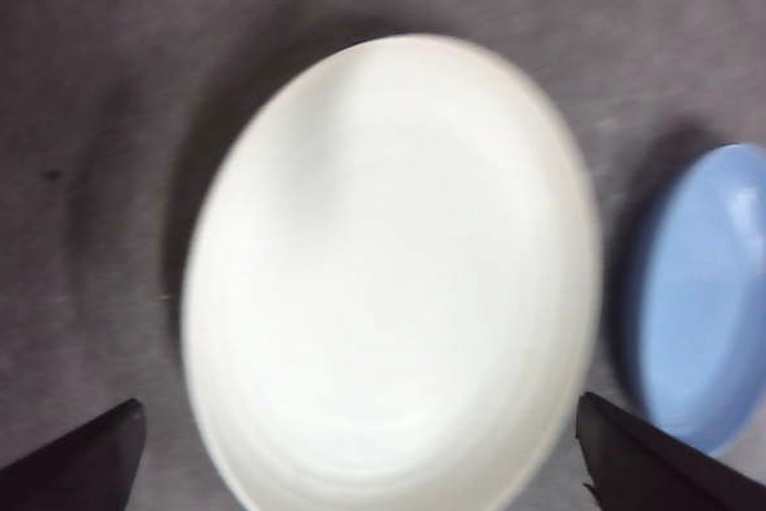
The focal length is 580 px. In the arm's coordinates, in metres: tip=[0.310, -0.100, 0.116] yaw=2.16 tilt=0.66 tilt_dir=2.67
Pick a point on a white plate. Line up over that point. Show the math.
White plate: at (385, 297)
Going straight down, the gripper lands at: (218, 349)
Gap right in the image ≈ 0.075 m
Gap up in the image ≈ 0.012 m
Image right, in the arm's axes = (cos(yaw), sin(yaw)) = (cos(2.16), sin(2.16)) = (-0.556, 0.831)
Image up, in the arm's axes = (-sin(yaw), cos(yaw)) = (-0.831, -0.556)
Move = gap right · image right + gap up · image up = 0.075 · (-0.556, 0.831) + 0.012 · (-0.831, -0.556) = (-0.052, 0.056) m
New position = tip + move = (0.310, -0.100) + (-0.052, 0.056) = (0.258, -0.044) m
Distance to move = √((-0.052)² + 0.056²) = 0.076 m
Lined up before the move (within 0.02 m)? 0.076 ≥ 0.02, so no
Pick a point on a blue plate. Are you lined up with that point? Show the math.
Blue plate: at (703, 297)
Going straight down, the gripper lands at: (218, 349)
Gap right in the image ≈ 0.326 m
Gap up in the image ≈ -0.004 m
Image right, in the arm's axes = (cos(yaw), sin(yaw)) = (cos(2.16), sin(2.16)) = (-0.556, 0.831)
Image up, in the arm's axes = (-sin(yaw), cos(yaw)) = (-0.831, -0.556)
Move = gap right · image right + gap up · image up = 0.326 · (-0.556, 0.831) + (-0.004) · (-0.831, -0.556) = (-0.178, 0.273) m
New position = tip + move = (0.310, -0.100) + (-0.178, 0.273) = (0.132, 0.173) m
Distance to move = √((-0.178)² + 0.273²) = 0.326 m
Lined up (within 0.02 m)? 0.326 ≥ 0.02, so no
